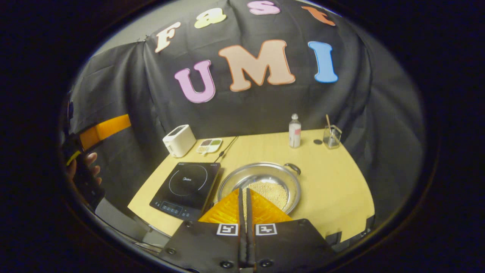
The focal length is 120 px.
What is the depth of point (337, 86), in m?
0.507
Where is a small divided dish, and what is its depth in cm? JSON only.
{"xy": [209, 143], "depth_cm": 79.2}
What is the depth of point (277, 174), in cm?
42.8
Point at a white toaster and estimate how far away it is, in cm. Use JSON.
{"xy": [179, 140], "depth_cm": 68.4}
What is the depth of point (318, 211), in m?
0.280
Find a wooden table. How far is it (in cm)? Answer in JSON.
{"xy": [337, 189], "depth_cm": 32.3}
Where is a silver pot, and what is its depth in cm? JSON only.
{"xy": [261, 181], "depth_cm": 46.3}
